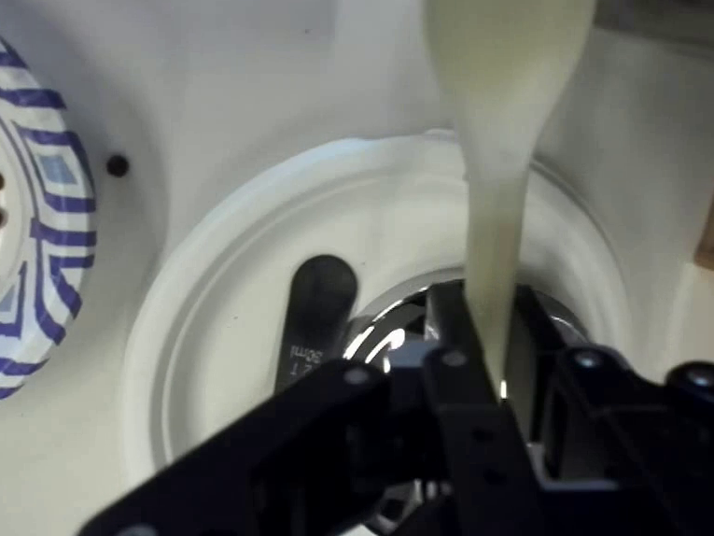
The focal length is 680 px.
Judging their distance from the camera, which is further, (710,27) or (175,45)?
(175,45)

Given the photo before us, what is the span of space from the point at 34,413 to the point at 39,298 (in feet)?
0.22

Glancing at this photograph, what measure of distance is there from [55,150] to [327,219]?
101mm

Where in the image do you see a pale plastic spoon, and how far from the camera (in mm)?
[510,12], 168 mm

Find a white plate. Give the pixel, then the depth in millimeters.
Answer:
[173, 373], 258 millimeters

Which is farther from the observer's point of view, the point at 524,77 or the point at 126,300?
the point at 126,300

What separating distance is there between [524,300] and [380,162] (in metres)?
0.11

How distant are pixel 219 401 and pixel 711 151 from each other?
24.7 centimetres

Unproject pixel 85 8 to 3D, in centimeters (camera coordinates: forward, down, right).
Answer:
(23.4, -8.9, -9.3)

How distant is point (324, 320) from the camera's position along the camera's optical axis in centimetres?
27.5

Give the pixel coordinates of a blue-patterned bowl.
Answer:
[65, 204]

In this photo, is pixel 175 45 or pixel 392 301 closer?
pixel 175 45

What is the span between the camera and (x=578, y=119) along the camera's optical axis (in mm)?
294

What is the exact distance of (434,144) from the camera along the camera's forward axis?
258 mm

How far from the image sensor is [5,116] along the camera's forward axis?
0.718 ft

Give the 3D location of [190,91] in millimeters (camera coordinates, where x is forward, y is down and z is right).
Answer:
(249, -64, -61)

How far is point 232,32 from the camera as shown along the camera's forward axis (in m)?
0.25

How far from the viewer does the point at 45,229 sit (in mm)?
223

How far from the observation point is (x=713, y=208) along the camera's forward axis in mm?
324

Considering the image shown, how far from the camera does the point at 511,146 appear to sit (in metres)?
0.17
